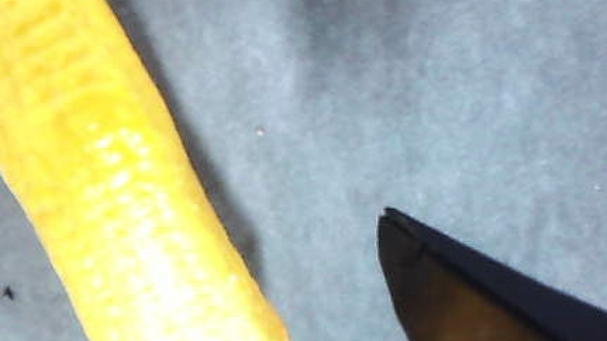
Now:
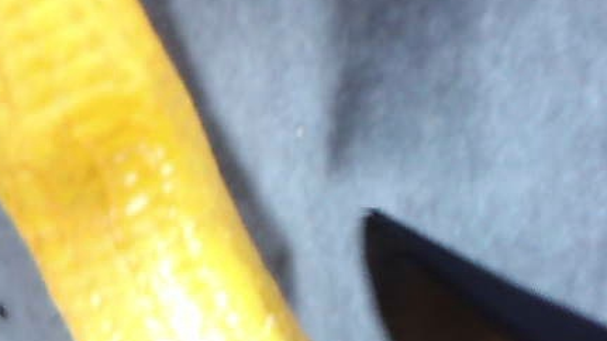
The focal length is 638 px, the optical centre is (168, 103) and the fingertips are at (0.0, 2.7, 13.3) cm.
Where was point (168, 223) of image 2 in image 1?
[145, 195]
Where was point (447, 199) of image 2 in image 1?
[389, 190]
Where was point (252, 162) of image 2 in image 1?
[221, 161]
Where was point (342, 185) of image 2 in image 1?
[299, 179]
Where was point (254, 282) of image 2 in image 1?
[218, 246]
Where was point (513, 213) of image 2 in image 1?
[448, 202]
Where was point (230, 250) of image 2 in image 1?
[198, 219]
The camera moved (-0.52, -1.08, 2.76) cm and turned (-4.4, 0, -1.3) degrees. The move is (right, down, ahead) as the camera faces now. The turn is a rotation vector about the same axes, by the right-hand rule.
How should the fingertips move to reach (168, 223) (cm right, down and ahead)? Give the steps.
Same point in image 1: (145, 195)
Lens distortion: small
With the camera's turn undone = (145, 195) rotated by (4.4, 0, 1.3) degrees = (144, 145)
Parallax in y = 145 - 223 = -78 px
Pixels from centre = 145 - 103 = 42 px
Depth = (focal length * move down - pixels from centre * move ahead) / parallax = (638 * (-1.08) - 42 * 2.76) / (-78) = (-689.04 - 115.92) / (-78) = -804.96 / (-78) = 10.3 cm
Right of the camera = (x - centre x) * depth / focal length = (168 - 168) * 10.3 / 638 = 0.0 cm
Down from the camera = (y - centre y) * depth / focal length = (223 - 103) * 10.3 / 638 = 1.9 cm
From the fingertips = (right, down, depth) - fingertips = (0.0, 1.9, 10.3) - (0.0, 2.7, 13.3) = (0.0, -0.8, -3.0) cm
If I closed now, would that point be between the fingertips? maybe
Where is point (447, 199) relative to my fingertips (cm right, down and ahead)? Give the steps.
Same point in image 1: (389, 190)
Lens distortion: small
With the camera's turn undone = (389, 190) rotated by (4.4, 0, 1.3) degrees = (386, 145)
Parallax in x = 386 - 447 = -61 px
Pixels from centre = 386 - 168 = 218 px
Depth = (focal length * move right - pixels from centre * move ahead) / parallax = (638 * (-0.52) - 218 * 2.76) / (-61) = (-331.76 - 601.68) / (-61) = -933.44 / (-61) = 15.3 cm
Right of the camera = (x - centre x) * depth / focal length = (447 - 168) * 15.3 / 638 = 6.7 cm
Down from the camera = (y - centre y) * depth / focal length = (199 - 103) * 15.3 / 638 = 2.3 cm
From the fingertips = (right, down, depth) - fingertips = (6.7, 2.3, 15.3) - (0.0, 2.7, 13.3) = (6.7, -0.4, 2.0) cm
If I closed now, would that point be between the fingertips? no
